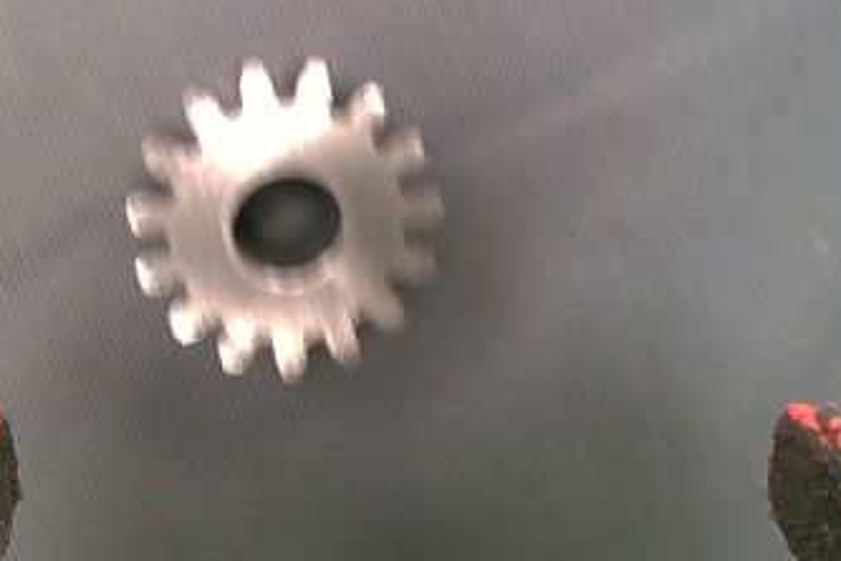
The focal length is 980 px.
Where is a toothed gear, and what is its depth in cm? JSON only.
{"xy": [311, 145], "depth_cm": 13.6}
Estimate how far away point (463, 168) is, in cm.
15.6
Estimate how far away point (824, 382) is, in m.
0.173
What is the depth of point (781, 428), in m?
0.093
